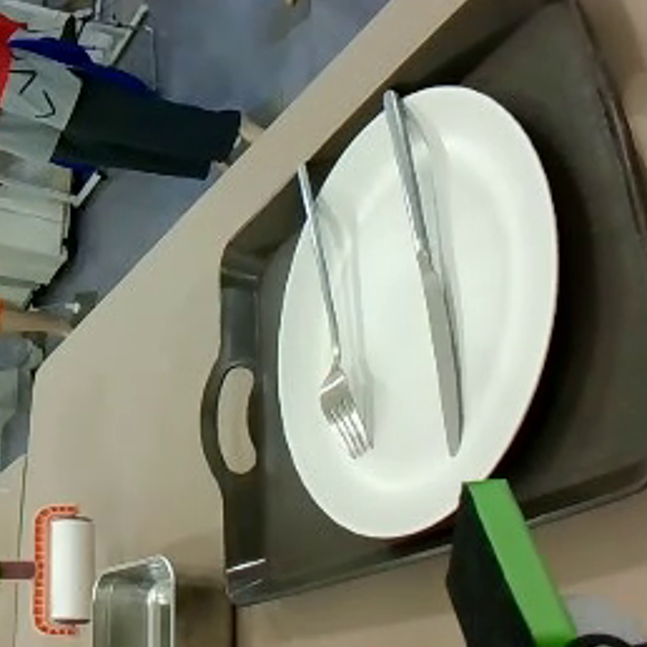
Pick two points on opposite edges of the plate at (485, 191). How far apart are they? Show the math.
Actual size ≈ 25.5 cm
Opposite edges: (365, 535), (469, 91)
Apparent size = √((469 − 365)² + (535 − 91)²) = 456 px
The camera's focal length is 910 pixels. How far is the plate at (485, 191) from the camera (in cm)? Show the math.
Depth = focal length × actual size ÷ apparent size = 910 × 25.5 ÷ 456 = 50.9 cm
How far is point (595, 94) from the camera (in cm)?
41.9
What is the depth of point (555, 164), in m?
0.438
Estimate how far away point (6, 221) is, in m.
4.776
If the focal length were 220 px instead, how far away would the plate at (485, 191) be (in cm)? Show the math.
Depth = focal length × actual size ÷ apparent size = 220 × 25.5 ÷ 456 = 12.3 cm
